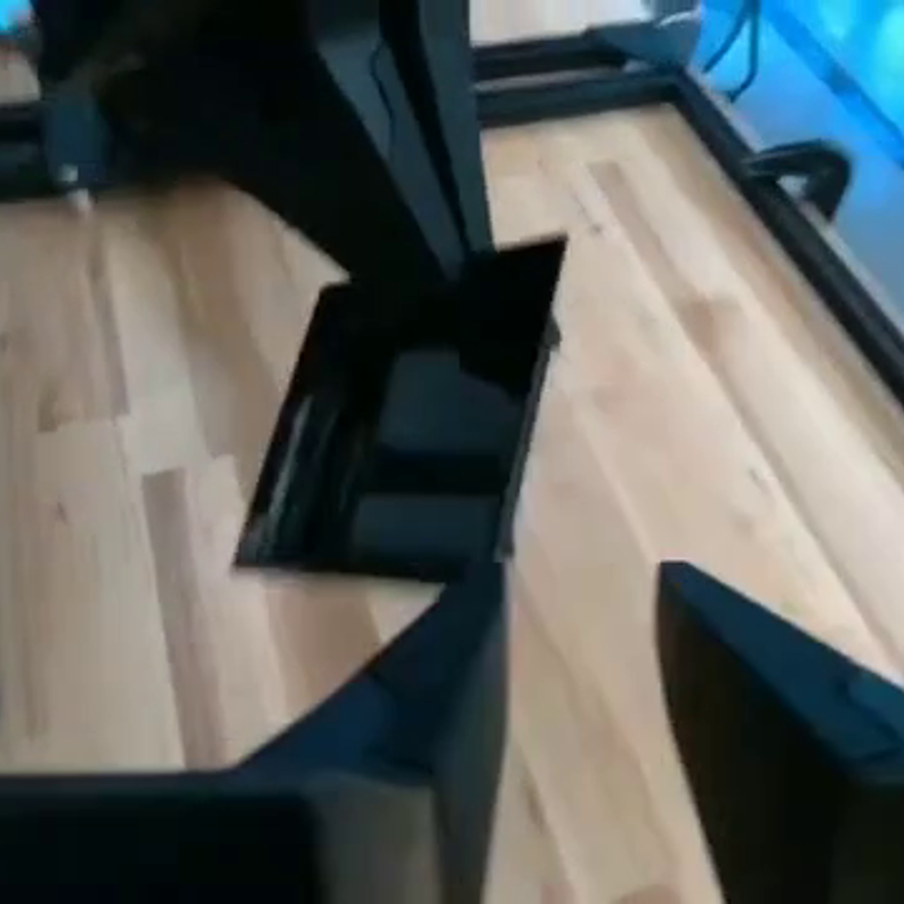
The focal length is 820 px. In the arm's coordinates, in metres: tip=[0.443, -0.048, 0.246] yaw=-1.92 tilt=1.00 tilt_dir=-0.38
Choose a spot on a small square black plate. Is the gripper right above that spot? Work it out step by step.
Small square black plate: pixel (390, 475)
Spot straight below the gripper: (515, 894)
Offset right in the image ≈ -0.031 m
Offset up in the image ≈ 0.032 m
Image right, in the arm's axes = (cos(yaw), sin(yaw)) = (cos(-1.92), sin(-1.92)) = (-0.342, -0.940)
Image up, in the arm's axes = (-sin(yaw), cos(yaw)) = (0.940, -0.342)
Move = offset right * image right + offset up * image up = -0.031 * (-0.342, -0.940) + 0.032 * (0.940, -0.342) = (0.041, 0.018) m
Target = tip + move = (0.443, -0.048) + (0.041, 0.018) = (0.484, -0.030) m
Length of the move = sqrt(0.041^2 + 0.018^2) = 0.045 m
Lined up (within 0.02 m)? 0.045 >= 0.02, so no
